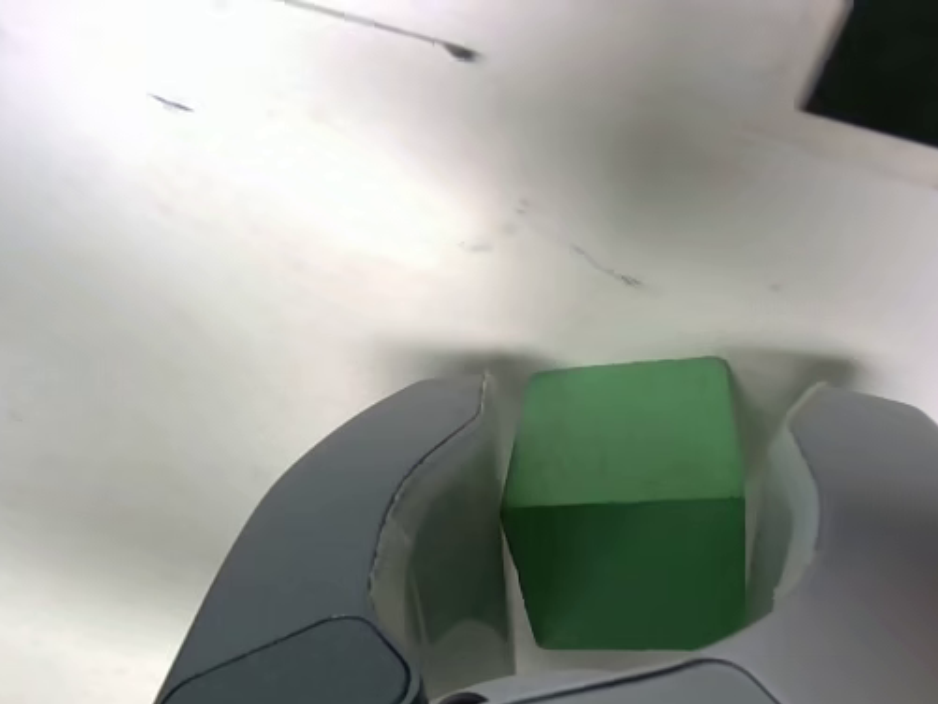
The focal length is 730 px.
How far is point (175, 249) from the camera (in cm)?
14.6
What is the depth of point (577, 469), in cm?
12.3
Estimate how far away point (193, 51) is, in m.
0.121
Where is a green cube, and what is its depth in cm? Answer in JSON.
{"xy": [626, 478], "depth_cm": 11.9}
